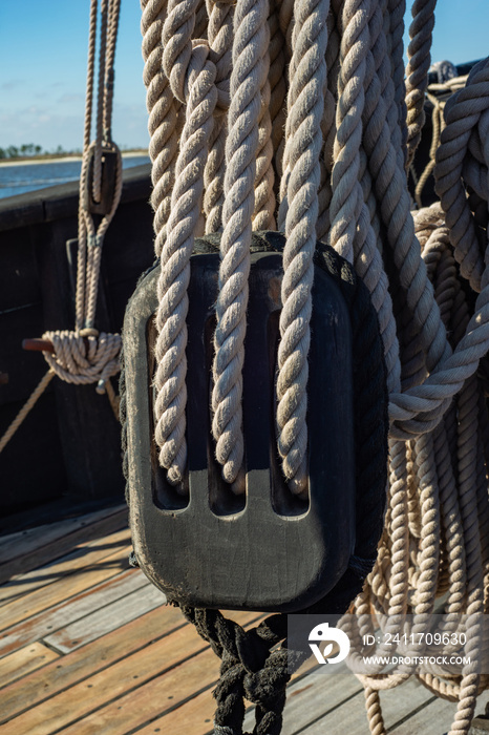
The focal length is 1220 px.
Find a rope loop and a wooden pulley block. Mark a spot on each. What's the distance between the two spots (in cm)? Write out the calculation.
Rope loop: pixel (84, 356), depth ≈ 282.5 cm
Wooden pulley block: pixel (269, 513), depth ≈ 123.8 cm
Offset in the image plane ≈ 43.4 cm
Depth offset = 282.5 - 123.8 = 158.7 cm
Distance = sqrt(offset in the image plane^2 + depth offset^2) = sqrt(43.4^2 + 158.7^2) = 164.5 cm
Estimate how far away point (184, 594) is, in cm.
126.1
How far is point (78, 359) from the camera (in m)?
2.808
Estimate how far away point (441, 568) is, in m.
1.721
